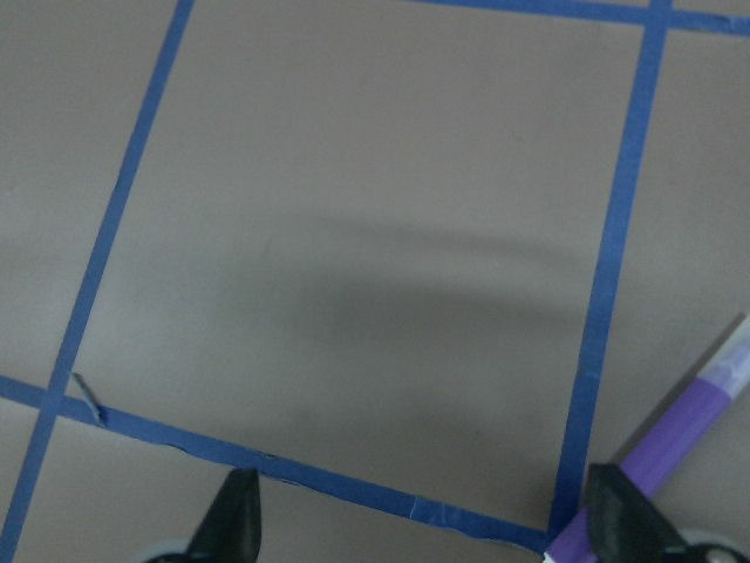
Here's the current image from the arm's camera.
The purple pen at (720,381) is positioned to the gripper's right.
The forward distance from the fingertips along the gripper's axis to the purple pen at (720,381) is 0.049 metres.
